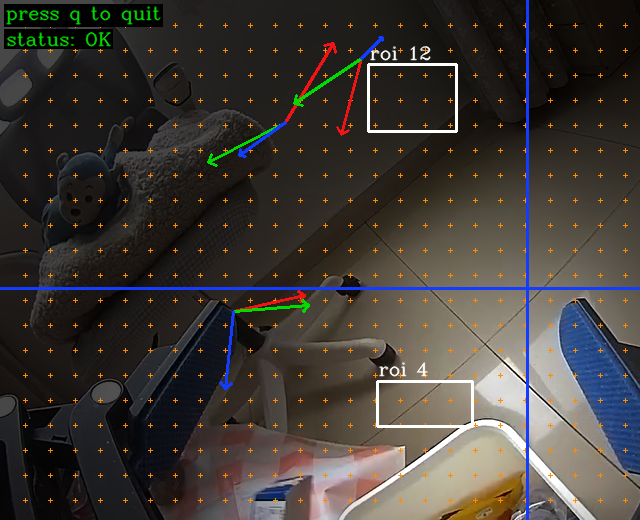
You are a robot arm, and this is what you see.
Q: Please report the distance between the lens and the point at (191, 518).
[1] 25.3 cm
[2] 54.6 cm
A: 2
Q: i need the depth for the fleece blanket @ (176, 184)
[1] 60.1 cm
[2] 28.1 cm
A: 1
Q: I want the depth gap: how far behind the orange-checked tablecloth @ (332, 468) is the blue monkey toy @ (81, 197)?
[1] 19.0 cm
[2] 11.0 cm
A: 2
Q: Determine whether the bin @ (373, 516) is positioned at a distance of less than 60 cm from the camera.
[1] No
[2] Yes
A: 2
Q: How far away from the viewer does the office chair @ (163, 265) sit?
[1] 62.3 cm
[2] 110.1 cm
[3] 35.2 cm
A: 1
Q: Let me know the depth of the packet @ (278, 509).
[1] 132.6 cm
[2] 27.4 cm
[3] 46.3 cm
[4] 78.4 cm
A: 3
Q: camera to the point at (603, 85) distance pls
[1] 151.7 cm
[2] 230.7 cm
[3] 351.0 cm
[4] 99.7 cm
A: 4
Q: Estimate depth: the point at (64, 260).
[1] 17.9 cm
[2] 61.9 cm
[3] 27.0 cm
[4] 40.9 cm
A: 2
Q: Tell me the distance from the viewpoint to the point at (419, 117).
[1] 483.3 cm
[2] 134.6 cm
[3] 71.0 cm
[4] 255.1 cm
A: 2
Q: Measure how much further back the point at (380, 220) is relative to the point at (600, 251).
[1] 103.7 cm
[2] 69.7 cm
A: 2
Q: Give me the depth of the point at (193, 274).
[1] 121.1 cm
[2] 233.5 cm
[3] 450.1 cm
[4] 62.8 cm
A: 4
